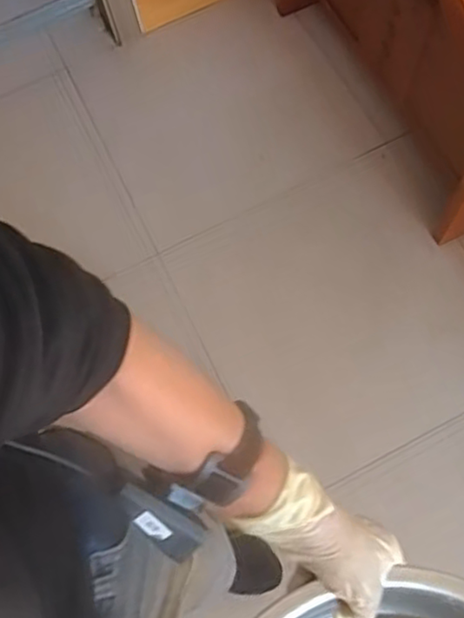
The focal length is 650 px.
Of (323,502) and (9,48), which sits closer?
(323,502)

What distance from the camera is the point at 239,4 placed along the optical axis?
59.27 inches

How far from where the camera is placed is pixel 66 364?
29.3 cm

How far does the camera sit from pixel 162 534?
42.9 centimetres

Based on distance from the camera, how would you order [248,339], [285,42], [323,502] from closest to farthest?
[323,502]
[248,339]
[285,42]

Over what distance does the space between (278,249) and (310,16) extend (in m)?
0.581

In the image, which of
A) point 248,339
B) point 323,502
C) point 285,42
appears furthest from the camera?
point 285,42

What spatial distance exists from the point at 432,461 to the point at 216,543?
0.610 metres

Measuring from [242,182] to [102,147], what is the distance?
0.339 meters

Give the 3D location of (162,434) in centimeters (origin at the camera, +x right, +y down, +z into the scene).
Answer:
(-3.9, 7.0, 37.6)

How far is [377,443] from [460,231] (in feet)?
1.516

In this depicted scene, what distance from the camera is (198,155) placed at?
4.771 feet

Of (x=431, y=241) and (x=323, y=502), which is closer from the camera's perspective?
(x=323, y=502)

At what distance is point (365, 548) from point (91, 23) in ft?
4.873

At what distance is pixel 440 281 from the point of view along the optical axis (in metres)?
1.347

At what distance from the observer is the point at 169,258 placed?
138.7 centimetres

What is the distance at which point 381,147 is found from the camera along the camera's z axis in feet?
4.683

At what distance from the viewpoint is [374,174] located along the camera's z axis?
4.642ft

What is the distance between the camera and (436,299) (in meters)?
1.340

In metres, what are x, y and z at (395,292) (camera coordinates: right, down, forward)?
(0.344, -0.036, 1.366)

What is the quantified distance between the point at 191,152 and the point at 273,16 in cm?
39.7

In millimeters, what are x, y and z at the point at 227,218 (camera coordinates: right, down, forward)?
(-10, -201, 1408)
